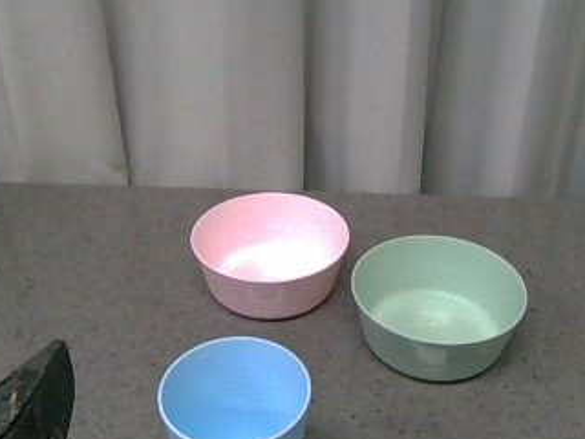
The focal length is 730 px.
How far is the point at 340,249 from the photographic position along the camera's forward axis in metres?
0.556

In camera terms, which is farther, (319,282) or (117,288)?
(117,288)

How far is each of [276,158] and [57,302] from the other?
0.243 m

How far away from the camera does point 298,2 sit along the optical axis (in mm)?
616

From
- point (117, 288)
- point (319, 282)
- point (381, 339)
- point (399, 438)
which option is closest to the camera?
point (399, 438)

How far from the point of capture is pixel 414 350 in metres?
0.467

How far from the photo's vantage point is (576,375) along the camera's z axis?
1.612 feet

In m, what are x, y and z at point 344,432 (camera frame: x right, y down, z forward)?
(0.032, 0.131, 0.452)

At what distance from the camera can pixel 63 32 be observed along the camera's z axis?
2.037 ft

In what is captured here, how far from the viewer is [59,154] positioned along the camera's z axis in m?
0.698

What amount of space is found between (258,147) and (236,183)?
4.8 centimetres

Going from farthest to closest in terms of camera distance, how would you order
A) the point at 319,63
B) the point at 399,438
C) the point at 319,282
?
1. the point at 319,63
2. the point at 319,282
3. the point at 399,438

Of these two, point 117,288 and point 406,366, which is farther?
point 117,288

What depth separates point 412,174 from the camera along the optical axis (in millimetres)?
698

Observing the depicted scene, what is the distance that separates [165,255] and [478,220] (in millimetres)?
281

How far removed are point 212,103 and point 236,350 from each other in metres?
0.319

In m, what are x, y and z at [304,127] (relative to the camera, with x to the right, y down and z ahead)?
(0.011, -0.088, 0.693)

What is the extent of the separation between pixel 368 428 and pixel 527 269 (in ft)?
0.721

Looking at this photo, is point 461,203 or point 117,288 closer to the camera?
point 117,288

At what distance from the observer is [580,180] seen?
0.732 metres

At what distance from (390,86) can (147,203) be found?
24.8 centimetres

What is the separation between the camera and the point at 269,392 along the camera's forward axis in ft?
1.347

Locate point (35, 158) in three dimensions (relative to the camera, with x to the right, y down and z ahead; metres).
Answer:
(-0.247, -0.059, 0.699)
